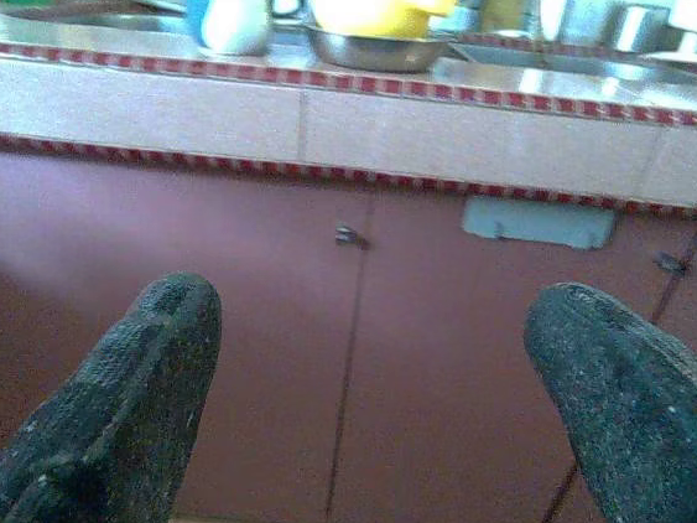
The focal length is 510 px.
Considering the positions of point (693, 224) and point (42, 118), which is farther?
point (693, 224)

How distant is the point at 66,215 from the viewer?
1.698ft

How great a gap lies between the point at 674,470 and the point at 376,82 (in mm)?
367

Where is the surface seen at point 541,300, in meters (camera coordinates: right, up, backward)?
(0.038, -0.008, -0.098)

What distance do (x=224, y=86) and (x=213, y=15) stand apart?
73mm

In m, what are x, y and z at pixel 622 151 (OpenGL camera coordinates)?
(0.217, 0.087, -0.396)

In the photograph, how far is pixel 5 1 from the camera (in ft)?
2.14

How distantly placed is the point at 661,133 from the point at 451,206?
18.1cm

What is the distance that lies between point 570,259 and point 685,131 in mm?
163

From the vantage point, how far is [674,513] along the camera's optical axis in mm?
63

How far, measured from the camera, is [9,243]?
1.779 feet

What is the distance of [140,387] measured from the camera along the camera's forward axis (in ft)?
0.21

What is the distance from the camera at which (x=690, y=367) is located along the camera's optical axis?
0.225ft

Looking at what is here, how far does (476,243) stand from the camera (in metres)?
0.51

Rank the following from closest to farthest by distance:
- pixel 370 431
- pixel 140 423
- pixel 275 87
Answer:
1. pixel 140 423
2. pixel 275 87
3. pixel 370 431

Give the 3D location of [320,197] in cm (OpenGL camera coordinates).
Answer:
(-2.8, 6.3, -49.2)

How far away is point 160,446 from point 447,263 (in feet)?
1.55

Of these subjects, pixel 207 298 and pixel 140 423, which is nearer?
pixel 140 423

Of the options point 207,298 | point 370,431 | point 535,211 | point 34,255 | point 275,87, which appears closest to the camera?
point 207,298

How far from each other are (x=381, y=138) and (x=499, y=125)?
92 mm

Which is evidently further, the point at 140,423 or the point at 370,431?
the point at 370,431

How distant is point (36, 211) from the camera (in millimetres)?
517

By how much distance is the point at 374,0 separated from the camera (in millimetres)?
390
